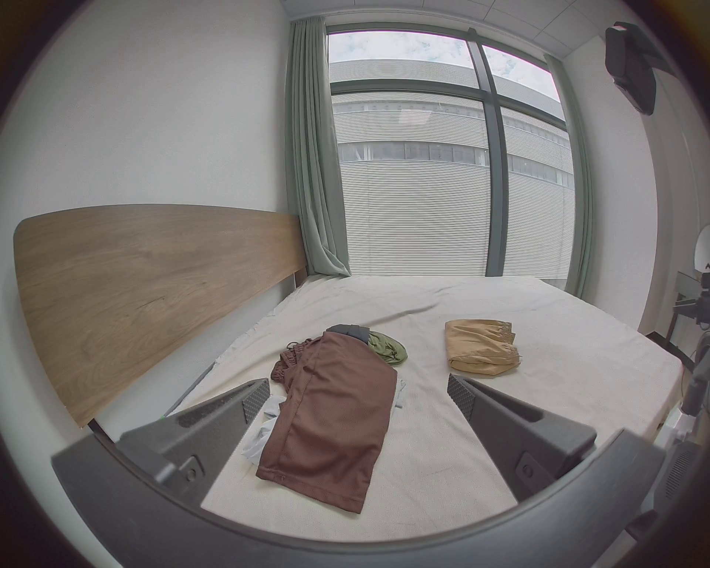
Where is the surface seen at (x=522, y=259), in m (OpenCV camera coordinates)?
(1.498, -0.221, 1.365)

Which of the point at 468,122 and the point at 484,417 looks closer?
the point at 484,417

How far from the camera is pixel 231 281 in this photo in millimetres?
643

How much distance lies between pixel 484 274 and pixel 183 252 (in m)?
1.980

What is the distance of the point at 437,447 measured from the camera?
0.891 feet

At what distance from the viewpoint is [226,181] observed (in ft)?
2.081

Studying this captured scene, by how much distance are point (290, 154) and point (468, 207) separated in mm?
1454

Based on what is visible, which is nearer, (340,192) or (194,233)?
(194,233)

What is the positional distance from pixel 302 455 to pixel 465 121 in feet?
7.096

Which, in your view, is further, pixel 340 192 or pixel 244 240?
pixel 340 192

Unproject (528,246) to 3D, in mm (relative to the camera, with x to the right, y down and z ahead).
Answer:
(1548, -335, 1322)

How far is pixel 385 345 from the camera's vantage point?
21.67 inches

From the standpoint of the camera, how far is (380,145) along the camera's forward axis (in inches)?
50.56

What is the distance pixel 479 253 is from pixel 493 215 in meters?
0.352

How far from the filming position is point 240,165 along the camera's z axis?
0.720 metres

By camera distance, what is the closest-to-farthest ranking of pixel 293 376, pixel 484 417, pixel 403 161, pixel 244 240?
pixel 484 417 < pixel 293 376 < pixel 244 240 < pixel 403 161

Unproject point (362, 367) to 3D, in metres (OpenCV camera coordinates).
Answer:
(0.017, 0.205, 0.453)

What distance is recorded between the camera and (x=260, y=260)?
0.860 m

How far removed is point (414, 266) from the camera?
1.514 meters

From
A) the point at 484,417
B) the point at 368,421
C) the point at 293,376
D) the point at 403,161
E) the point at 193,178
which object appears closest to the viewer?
the point at 484,417

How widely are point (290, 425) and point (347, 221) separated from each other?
1371mm

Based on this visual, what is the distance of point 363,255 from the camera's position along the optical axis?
150.4cm

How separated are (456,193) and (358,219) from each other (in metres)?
0.832
